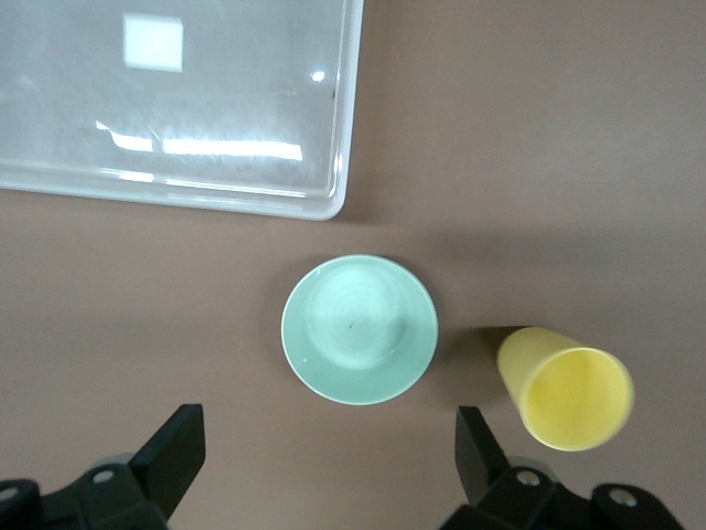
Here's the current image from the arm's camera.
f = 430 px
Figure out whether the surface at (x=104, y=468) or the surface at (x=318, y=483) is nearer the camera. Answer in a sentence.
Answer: Between the surface at (x=318, y=483) and the surface at (x=104, y=468), the one closer to the camera is the surface at (x=104, y=468).
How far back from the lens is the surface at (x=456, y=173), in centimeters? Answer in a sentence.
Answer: The estimated depth of the surface at (x=456, y=173) from the camera is 35.1 centimeters.
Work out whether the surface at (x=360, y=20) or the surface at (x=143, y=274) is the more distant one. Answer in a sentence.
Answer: Between the surface at (x=360, y=20) and the surface at (x=143, y=274), the greater distance from the camera belongs to the surface at (x=143, y=274).
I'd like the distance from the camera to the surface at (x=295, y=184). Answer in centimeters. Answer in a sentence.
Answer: The camera sees the surface at (x=295, y=184) at a depth of 35.3 centimeters.
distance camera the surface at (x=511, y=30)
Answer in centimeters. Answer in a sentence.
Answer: The distance between the camera and the surface at (x=511, y=30) comes out to 33.1 centimeters.
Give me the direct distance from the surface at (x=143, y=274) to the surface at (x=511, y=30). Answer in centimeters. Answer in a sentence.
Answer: The surface at (x=143, y=274) and the surface at (x=511, y=30) sit about 35.9 centimeters from each other.
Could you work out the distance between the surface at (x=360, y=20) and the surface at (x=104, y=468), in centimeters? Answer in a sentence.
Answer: Between the surface at (x=360, y=20) and the surface at (x=104, y=468), the distance is 24.6 centimeters.
